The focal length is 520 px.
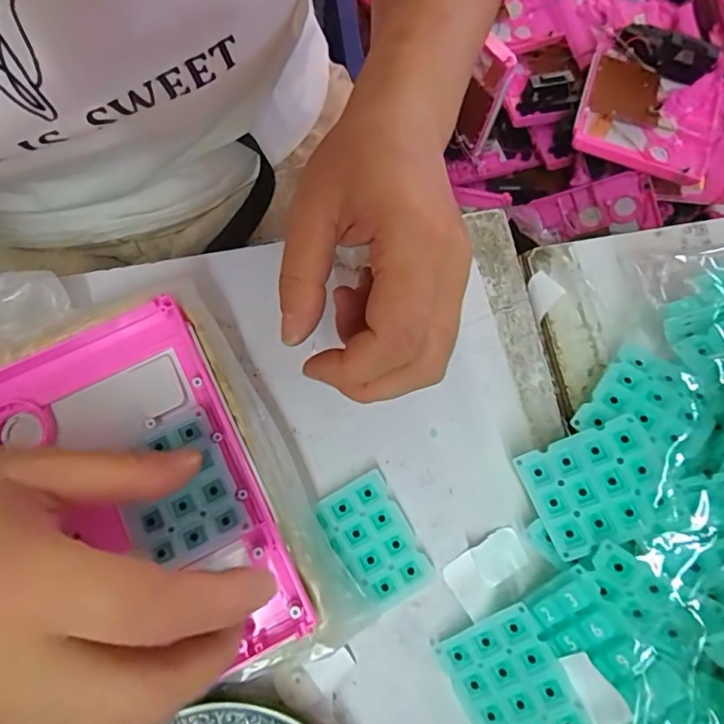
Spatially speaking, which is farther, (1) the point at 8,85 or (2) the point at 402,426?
(2) the point at 402,426

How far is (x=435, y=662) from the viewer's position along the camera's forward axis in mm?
274

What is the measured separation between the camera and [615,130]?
564 mm

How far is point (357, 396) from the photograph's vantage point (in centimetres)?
22.1

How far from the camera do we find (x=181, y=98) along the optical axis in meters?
0.220

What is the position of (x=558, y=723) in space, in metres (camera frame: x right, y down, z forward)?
(0.085, 0.158, 0.256)

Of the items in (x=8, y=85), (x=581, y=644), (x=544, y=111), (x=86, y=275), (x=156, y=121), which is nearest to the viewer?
(x=8, y=85)

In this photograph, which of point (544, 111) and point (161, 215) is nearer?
point (161, 215)

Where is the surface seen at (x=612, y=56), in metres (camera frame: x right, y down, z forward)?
(0.273, -0.339, 0.581)

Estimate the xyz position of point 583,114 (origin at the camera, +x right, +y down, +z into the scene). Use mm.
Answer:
(227, -259, 548)

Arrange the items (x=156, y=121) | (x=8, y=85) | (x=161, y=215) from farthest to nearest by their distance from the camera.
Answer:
1. (x=161, y=215)
2. (x=156, y=121)
3. (x=8, y=85)

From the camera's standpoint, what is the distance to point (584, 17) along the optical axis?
0.625m

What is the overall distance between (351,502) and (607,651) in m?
0.126

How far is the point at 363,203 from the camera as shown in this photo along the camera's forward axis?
199mm

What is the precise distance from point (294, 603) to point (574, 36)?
2.310 ft

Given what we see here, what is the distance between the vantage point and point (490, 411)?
0.300 metres

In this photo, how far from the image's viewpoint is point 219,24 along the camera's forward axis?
0.202 m

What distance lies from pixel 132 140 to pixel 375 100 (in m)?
0.119

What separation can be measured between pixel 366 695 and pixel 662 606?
0.140 meters

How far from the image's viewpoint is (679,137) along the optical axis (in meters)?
0.563

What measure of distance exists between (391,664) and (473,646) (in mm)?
41

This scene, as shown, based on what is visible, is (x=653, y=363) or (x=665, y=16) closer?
(x=653, y=363)

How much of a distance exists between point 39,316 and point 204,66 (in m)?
0.145
